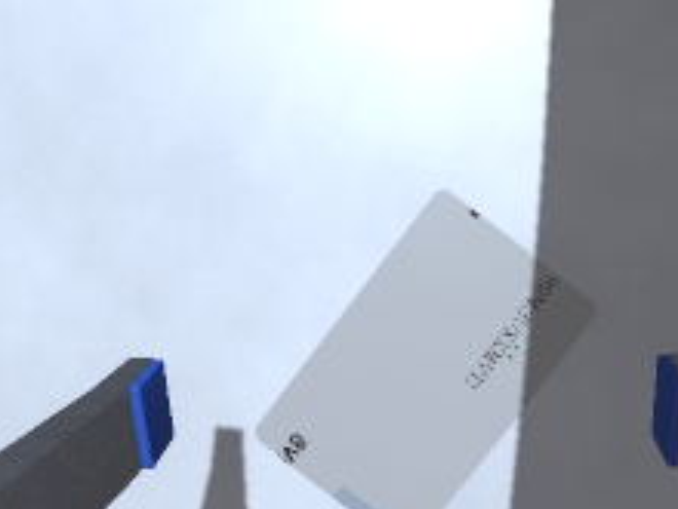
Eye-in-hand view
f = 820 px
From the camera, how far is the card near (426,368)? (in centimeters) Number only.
21.6
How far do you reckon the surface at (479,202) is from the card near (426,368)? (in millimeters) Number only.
47
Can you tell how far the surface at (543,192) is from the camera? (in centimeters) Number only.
21.3
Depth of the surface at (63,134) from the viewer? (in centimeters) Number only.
23.2
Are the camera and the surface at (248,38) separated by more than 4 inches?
Yes
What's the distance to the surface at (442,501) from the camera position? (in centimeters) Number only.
21.6
